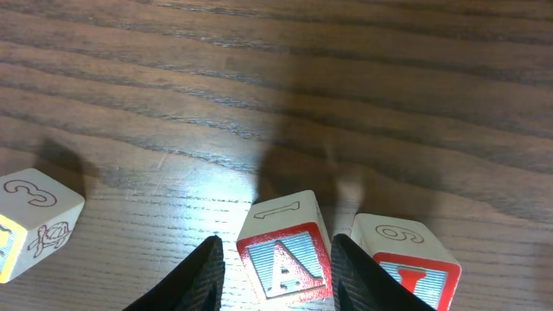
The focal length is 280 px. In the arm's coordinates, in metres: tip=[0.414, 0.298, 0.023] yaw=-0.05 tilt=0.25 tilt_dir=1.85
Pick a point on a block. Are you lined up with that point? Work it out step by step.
Block: pixel (41, 206)
Where the gripper would land: (273, 256)
Error right in the picture ≈ -0.098 m
Error up in the picture ≈ 0.009 m
Picture right, in the arm's axes = (cos(yaw), sin(yaw)) = (cos(-0.05), sin(-0.05)) = (0.999, -0.050)
Picture up, in the arm's axes = (-sin(yaw), cos(yaw)) = (0.050, 0.999)
Move = error right × picture right + error up × picture up = -0.098 × (0.999, -0.050) + 0.009 × (0.050, 0.999) = (-0.097, 0.014) m
New position = tip + move = (0.414, 0.298) + (-0.097, 0.014) = (0.317, 0.312) m
Length of the move = √((-0.097)² + 0.014²) = 0.098 m
Lined up (within 0.02 m)? 0.098 ≥ 0.02, so no
